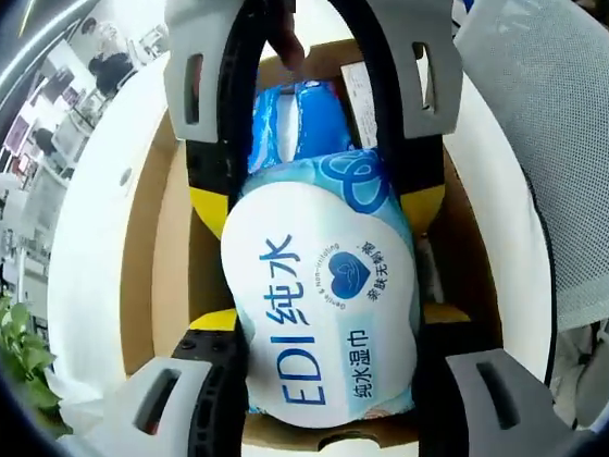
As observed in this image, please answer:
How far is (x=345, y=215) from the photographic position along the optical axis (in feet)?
0.284

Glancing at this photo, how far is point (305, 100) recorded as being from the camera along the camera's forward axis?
0.596 feet

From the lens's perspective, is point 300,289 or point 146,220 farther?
point 146,220

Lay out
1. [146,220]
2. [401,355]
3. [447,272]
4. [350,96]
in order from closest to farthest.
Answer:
[401,355] → [447,272] → [350,96] → [146,220]

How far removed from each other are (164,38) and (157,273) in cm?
478.3

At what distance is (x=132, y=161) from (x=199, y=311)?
385 mm

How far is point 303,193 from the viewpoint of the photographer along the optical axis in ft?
0.294

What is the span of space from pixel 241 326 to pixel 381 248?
68mm

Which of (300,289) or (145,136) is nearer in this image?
(300,289)

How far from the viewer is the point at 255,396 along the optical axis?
0.276ft

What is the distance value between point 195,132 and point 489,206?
0.234 metres

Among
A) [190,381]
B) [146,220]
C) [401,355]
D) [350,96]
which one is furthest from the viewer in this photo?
[146,220]

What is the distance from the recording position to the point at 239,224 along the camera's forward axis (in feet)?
0.310

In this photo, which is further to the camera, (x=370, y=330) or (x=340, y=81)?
(x=340, y=81)

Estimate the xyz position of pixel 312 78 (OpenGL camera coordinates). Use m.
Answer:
(0.006, 0.150, -0.198)

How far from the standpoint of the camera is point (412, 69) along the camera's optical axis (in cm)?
5.5

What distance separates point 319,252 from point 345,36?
1.386ft

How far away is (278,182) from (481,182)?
0.200 m

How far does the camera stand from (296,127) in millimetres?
175

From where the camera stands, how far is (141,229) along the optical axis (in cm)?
21.6

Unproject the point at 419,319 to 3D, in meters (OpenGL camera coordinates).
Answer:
(0.046, -0.039, -0.082)

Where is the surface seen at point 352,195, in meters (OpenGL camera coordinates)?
(0.019, 0.013, -0.091)

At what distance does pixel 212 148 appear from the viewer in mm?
83
